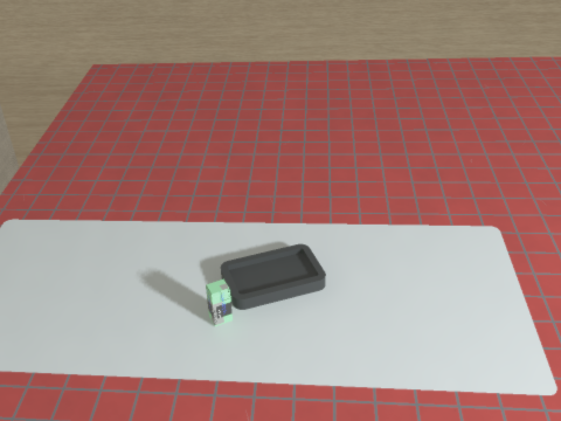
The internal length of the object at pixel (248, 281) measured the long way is 101 millimetres.
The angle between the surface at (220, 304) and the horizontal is 90°.
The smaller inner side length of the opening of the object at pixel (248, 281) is 57 millimetres.
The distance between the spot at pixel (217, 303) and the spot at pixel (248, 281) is 77 millimetres.
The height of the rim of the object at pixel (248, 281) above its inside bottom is 8 millimetres.
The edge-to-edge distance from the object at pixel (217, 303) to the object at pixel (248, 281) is 11 millimetres.
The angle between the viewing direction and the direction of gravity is 55°.
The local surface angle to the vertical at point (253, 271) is 90°.
